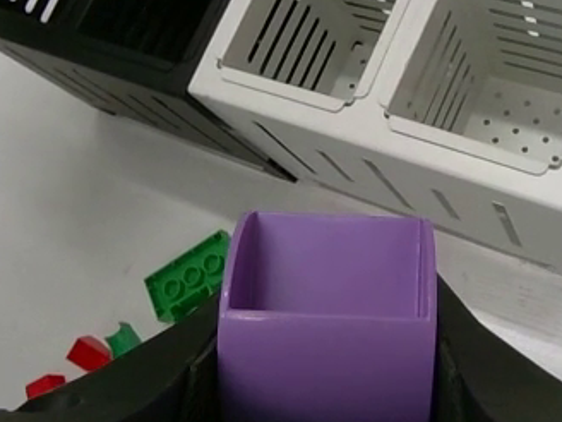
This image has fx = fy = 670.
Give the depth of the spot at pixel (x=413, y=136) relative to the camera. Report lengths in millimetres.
268 millimetres

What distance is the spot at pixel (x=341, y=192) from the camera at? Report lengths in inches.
16.7 inches

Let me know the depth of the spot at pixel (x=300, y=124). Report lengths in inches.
11.6 inches

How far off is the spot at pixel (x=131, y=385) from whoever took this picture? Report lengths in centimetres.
8.5 centimetres

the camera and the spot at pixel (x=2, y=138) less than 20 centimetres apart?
no

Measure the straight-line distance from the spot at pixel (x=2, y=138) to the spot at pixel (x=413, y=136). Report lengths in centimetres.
41.5 centimetres

